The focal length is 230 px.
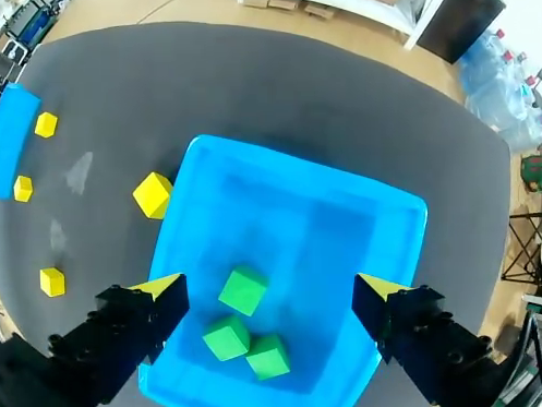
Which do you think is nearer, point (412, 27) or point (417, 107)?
point (417, 107)

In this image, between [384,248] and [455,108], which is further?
[455,108]

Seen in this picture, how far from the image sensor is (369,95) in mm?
216

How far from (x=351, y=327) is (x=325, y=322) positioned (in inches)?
1.00

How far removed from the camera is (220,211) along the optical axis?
0.21 m

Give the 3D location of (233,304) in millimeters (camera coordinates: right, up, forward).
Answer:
(-29, -79, 166)

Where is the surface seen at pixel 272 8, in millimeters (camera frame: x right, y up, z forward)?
(-8, 1193, 1036)

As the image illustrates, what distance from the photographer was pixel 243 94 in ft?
0.73

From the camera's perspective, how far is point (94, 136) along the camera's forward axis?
0.23m

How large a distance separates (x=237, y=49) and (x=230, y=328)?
292 millimetres

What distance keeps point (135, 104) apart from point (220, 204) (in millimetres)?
176

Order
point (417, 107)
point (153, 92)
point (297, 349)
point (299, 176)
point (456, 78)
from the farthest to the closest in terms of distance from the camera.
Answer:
point (456, 78) > point (153, 92) > point (417, 107) > point (297, 349) > point (299, 176)

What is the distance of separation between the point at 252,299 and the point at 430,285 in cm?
18.6

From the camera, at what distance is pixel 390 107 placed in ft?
0.70

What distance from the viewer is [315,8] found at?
0.97 m

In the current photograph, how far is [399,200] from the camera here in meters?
0.13

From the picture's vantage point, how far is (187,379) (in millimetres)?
172

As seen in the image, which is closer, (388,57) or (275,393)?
(275,393)

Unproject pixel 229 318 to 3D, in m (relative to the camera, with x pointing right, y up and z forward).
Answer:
(-0.038, -0.103, 0.188)

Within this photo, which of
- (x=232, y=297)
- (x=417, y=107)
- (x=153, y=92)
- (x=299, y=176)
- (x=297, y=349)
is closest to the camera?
(x=299, y=176)

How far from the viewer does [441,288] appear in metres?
0.19

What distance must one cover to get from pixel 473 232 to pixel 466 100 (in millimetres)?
1328

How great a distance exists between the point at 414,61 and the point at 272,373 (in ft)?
4.89
